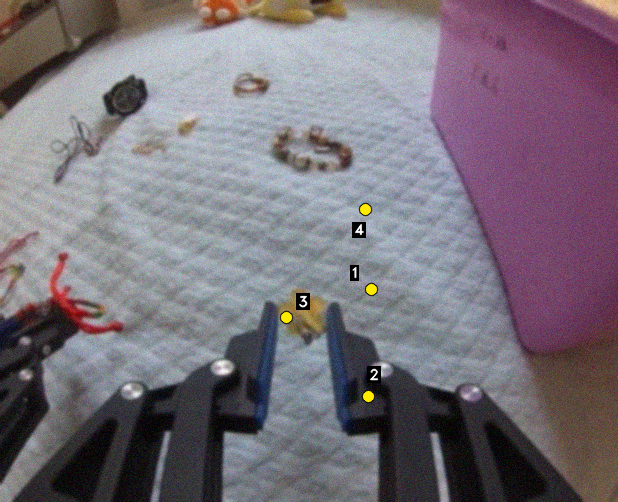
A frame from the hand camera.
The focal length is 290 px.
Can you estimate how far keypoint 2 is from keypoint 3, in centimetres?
6 centimeters
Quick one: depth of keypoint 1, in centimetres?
18 centimeters
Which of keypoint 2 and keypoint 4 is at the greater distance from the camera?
keypoint 4
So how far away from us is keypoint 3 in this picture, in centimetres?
12 centimeters
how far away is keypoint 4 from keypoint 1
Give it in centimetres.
7 centimeters
